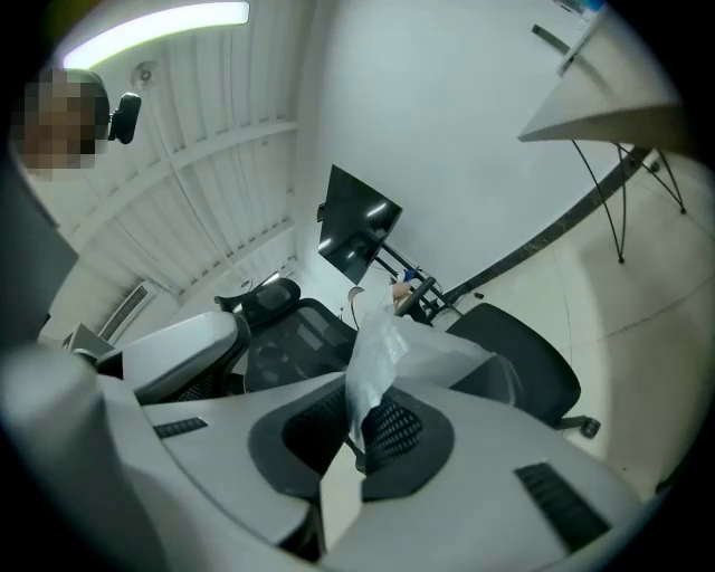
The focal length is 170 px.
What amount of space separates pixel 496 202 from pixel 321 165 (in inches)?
68.99

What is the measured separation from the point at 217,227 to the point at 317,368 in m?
2.34

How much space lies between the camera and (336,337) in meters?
0.61

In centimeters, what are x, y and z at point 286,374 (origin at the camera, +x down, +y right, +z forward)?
(27.6, -21.4, 45.2)

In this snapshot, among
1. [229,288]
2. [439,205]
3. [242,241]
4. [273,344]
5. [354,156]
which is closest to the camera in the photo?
[273,344]

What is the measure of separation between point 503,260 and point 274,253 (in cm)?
352.1

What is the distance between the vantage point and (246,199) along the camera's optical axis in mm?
1861

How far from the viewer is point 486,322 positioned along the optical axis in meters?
0.46

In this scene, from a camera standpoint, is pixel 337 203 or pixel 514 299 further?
pixel 337 203

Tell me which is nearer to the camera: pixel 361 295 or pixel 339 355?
pixel 339 355

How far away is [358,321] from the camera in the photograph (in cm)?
114.3

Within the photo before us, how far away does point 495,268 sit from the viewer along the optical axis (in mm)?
1177

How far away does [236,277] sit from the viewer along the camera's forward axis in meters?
2.68

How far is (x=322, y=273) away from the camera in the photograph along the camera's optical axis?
3421mm

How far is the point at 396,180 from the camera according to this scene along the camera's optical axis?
1292 millimetres

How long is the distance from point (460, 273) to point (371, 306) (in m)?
0.96

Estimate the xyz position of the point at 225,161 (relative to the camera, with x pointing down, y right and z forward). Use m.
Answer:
(-1.298, -1.400, 1.269)
